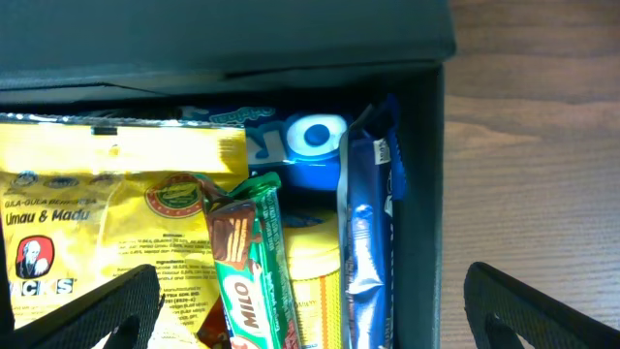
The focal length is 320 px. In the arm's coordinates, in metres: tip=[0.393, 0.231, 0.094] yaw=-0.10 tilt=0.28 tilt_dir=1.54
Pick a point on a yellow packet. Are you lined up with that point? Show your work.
Yellow packet: pixel (102, 206)
Where the gripper would land: (309, 231)
Offset right in the image ≈ -0.087 m
Offset up in the image ≈ 0.015 m
Image right, in the arm's axes = (cos(yaw), sin(yaw)) = (cos(-0.10), sin(-0.10)) = (0.995, -0.100)
Image up, in the arm's axes = (-sin(yaw), cos(yaw)) = (0.100, 0.995)
Move = offset right × image right + offset up × image up = -0.087 × (0.995, -0.100) + 0.015 × (0.100, 0.995) = (-0.085, 0.024) m
Target = tip + move = (0.393, 0.231) + (-0.085, 0.024) = (0.308, 0.255) m
Length of the move = √((-0.085)² + 0.024²) = 0.088 m
Lined up (within 0.02 m)? 0.088 ≥ 0.02, so no
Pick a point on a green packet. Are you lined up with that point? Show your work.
Green packet: pixel (244, 224)
Where the gripper would land: (309, 231)
Offset right in the image ≈ -0.024 m
Offset up in the image ≈ 0.013 m
Image right, in the arm's axes = (cos(yaw), sin(yaw)) = (cos(-0.10), sin(-0.10)) = (0.995, -0.100)
Image up, in the arm's axes = (-sin(yaw), cos(yaw)) = (0.100, 0.995)
Move = offset right × image right + offset up × image up = -0.024 × (0.995, -0.100) + 0.013 × (0.100, 0.995) = (-0.023, 0.015) m
Target = tip + move = (0.393, 0.231) + (-0.023, 0.015) = (0.370, 0.246) m
Length of the move = √((-0.023)² + 0.015²) = 0.027 m
Lined up (within 0.02 m)? 0.027 ≥ 0.02, so no
